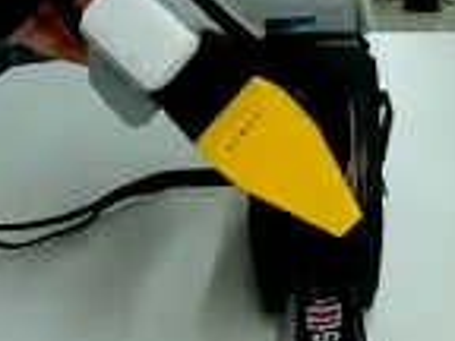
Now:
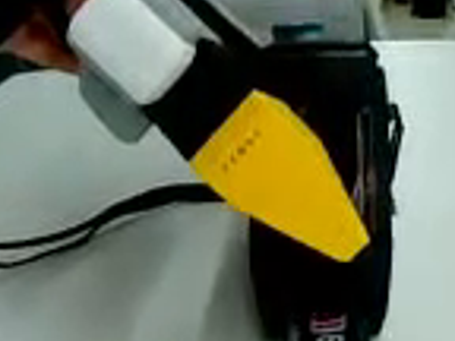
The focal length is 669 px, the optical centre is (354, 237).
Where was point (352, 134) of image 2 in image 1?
[345, 118]
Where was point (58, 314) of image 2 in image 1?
[62, 295]
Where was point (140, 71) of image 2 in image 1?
[149, 59]
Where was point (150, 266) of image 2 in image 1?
[151, 248]
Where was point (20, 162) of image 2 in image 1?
[23, 150]
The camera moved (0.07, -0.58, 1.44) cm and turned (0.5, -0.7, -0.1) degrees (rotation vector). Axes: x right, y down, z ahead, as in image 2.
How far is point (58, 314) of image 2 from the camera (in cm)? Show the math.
In image 1: (62, 295)
Lens distortion: too large to triangulate
Estimated depth ≈ 23.0 cm
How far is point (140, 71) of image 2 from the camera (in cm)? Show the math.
In image 1: (149, 59)
Lens distortion: too large to triangulate
Estimated depth ≈ 17.5 cm
